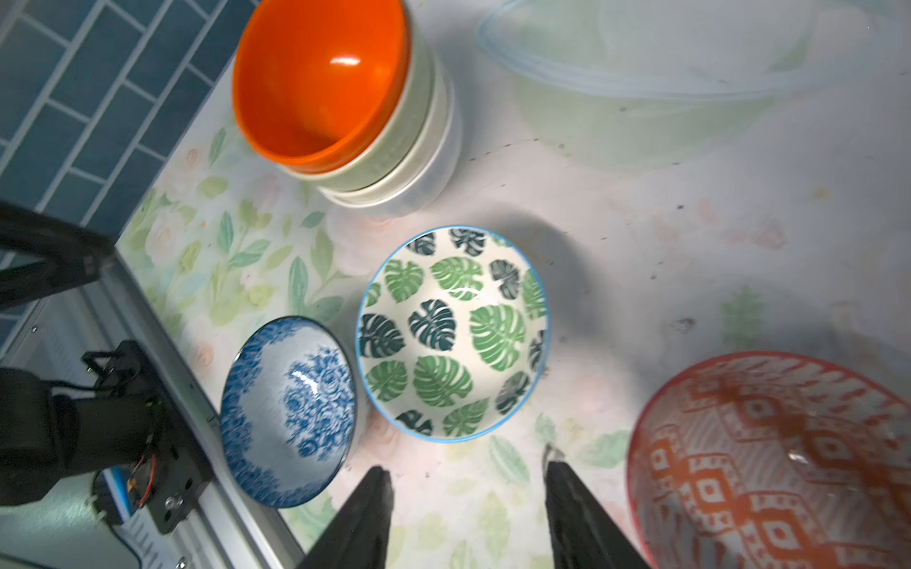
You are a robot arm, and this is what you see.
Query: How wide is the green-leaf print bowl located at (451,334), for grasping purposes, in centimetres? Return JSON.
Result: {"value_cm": 12.0}
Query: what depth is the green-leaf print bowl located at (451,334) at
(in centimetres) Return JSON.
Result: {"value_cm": 23.7}
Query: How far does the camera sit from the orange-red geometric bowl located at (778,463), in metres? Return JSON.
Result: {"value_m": 0.167}
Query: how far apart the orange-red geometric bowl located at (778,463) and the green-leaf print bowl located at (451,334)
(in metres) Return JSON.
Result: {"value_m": 0.194}
